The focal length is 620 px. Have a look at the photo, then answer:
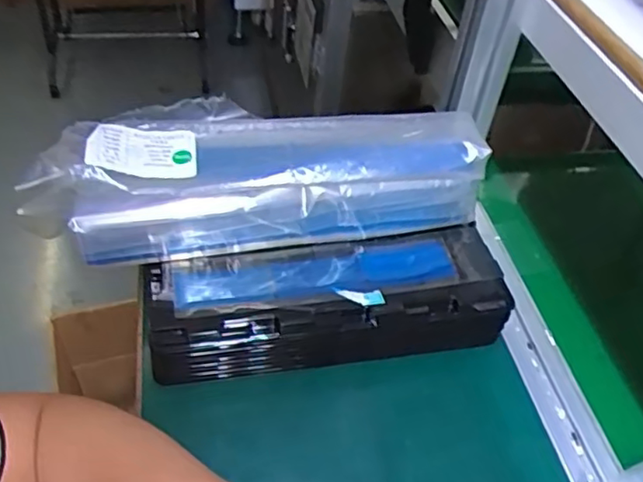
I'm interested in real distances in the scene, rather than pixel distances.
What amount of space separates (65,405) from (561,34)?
475mm

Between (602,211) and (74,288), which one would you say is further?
(74,288)

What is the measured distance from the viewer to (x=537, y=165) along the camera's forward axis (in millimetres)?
765

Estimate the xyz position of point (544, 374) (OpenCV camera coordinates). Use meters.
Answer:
(0.183, 0.110, 0.511)

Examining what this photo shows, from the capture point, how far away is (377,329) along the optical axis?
18.29 inches

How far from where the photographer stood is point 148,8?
1.861 metres

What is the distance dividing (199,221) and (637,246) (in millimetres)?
604

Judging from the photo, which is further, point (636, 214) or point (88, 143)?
point (636, 214)

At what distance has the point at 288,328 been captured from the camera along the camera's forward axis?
450 millimetres

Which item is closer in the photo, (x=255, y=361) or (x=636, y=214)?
(x=255, y=361)

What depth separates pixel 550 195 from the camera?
0.792 meters

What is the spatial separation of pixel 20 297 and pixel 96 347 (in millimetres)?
490

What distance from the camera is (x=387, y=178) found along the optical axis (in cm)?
46.8

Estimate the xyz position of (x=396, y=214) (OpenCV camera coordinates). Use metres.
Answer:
(0.060, -0.021, 0.499)

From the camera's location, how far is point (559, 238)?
2.716 ft

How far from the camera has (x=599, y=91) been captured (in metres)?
0.501

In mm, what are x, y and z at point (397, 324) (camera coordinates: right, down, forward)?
(58, 63, 468)

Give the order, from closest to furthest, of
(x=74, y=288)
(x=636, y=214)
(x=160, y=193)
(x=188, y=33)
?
(x=160, y=193), (x=636, y=214), (x=74, y=288), (x=188, y=33)

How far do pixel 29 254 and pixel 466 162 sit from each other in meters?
1.146

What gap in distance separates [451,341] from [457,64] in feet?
0.845

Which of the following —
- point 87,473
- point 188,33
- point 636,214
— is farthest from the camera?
point 188,33

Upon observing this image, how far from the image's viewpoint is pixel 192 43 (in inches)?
71.91

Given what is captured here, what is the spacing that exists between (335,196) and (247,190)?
69 millimetres
